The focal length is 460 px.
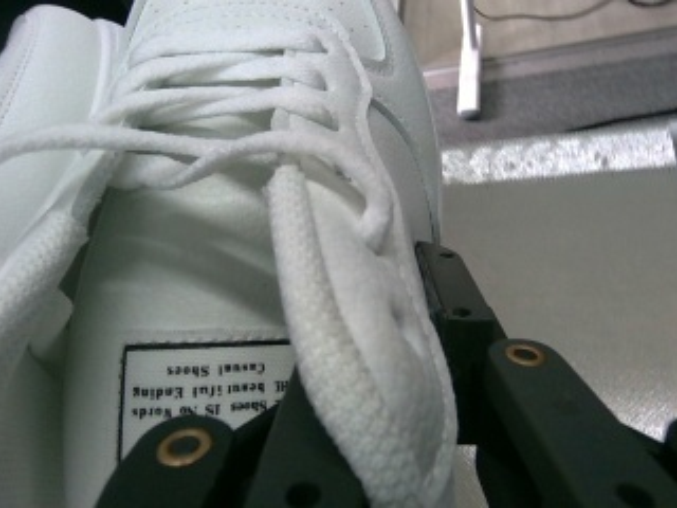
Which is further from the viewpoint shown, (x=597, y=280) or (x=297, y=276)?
(x=597, y=280)

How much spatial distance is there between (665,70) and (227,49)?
1.66 metres

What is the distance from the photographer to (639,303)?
18.0 cm

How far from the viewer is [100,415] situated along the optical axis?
0.293 ft

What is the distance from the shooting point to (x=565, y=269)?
7.83 inches

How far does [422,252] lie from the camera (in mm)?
109

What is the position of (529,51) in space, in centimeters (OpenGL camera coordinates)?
(66.3, 70.0, -154.9)

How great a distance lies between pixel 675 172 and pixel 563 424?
207mm

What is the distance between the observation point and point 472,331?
7.8 centimetres

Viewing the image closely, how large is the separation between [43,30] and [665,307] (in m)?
0.26

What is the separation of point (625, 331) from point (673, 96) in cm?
146.0

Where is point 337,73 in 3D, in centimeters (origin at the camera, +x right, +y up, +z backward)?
(0.0, 4.2, -10.8)

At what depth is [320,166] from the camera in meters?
0.09

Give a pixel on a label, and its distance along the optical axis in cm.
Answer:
(202,386), 8.8 cm

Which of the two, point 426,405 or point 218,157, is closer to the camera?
point 426,405

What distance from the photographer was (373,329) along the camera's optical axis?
0.214ft

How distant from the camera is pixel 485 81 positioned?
1.53 meters

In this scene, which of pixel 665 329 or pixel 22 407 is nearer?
pixel 22 407
